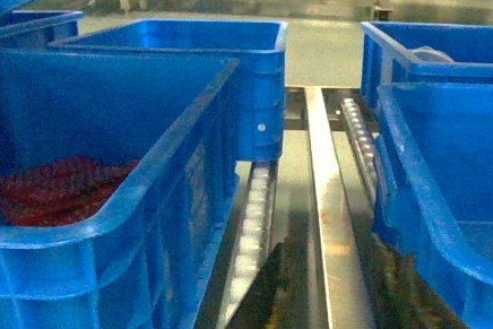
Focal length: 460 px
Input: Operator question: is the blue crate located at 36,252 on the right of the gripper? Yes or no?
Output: no
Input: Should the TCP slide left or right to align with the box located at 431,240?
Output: Pretty sure it's right.
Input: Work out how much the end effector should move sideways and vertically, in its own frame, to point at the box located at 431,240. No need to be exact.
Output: The in-plane displacement from the gripper axis to the box located at 431,240 amounts to 0.06 meters right and 0.07 meters down.
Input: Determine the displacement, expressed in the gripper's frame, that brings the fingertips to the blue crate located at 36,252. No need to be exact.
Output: Shift 0.11 meters left, 0.05 meters down and 0.06 meters forward.
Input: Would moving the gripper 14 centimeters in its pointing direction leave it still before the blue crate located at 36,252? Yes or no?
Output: no
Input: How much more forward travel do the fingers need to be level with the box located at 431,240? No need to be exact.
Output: The box located at 431,240: 0.09 meters.
